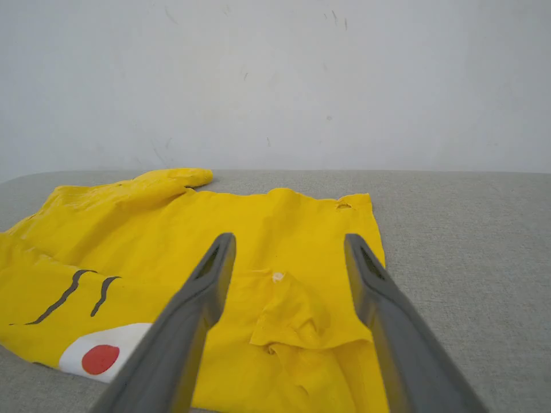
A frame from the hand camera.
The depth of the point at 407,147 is 54.8cm.
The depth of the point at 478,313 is 20.4cm.
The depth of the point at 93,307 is 23.6cm.
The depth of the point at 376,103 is 50.8cm.
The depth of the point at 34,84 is 62.1cm.
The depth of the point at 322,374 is 16.8cm.
